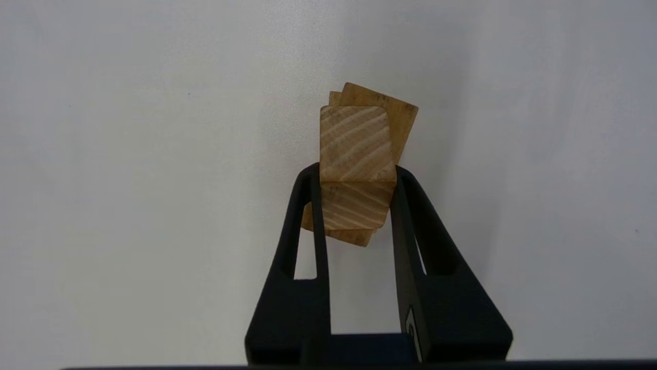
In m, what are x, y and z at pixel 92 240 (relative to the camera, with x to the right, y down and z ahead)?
(-0.130, 0.028, 0.177)

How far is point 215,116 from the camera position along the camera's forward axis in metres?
0.162

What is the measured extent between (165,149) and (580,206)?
0.214 meters

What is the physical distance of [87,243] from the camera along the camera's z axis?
17.7 cm

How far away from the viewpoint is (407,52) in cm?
15.5

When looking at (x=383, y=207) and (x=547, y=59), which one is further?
(x=547, y=59)

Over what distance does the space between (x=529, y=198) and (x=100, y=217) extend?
224mm

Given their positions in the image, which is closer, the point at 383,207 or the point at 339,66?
the point at 383,207

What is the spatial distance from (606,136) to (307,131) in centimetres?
14.8

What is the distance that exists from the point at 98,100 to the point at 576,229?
0.252 m

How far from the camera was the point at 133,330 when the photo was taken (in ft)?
0.616

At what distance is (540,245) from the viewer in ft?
0.570

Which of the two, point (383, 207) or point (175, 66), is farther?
point (175, 66)

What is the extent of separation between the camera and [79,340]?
0.622 feet

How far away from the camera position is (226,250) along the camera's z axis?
0.581 feet

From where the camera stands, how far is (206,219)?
6.83 inches

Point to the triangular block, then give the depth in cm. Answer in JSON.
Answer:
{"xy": [356, 149], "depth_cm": 11.4}

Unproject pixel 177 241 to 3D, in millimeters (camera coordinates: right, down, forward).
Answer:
(-84, 28, 176)

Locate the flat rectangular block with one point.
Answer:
[403, 123]
